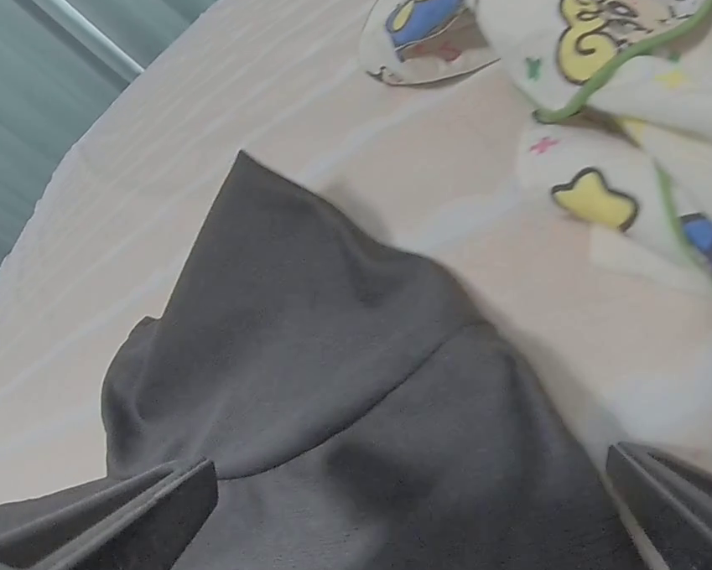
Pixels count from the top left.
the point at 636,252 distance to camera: 9.4 centimeters
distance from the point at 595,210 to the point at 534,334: 3.7 centimeters
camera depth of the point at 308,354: 13.7 centimeters
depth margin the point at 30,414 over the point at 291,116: 7.5 centimeters
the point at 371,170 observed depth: 18.5 centimeters
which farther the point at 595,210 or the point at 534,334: The point at 534,334
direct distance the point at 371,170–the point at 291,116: 10.8 centimeters
